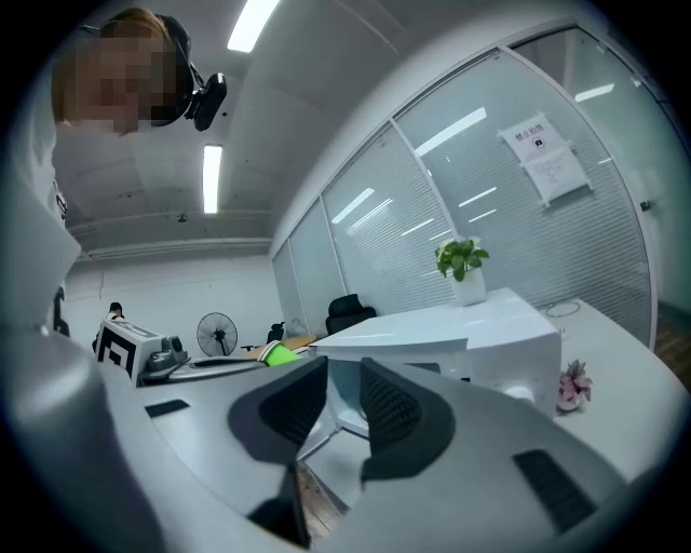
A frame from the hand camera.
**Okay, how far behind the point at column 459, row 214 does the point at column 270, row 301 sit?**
That's about 2.36m.

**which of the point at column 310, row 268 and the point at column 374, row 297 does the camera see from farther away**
The point at column 310, row 268 is further.

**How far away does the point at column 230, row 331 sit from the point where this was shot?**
It's about 2.49m away.

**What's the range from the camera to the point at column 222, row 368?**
Close to 0.13m.

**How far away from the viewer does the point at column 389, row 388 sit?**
It's 0.07m away.

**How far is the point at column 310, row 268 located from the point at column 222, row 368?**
About 2.07m, straight-line.

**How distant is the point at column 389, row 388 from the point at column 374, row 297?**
Approximately 1.33m.

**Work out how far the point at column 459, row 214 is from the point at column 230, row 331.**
3.53m

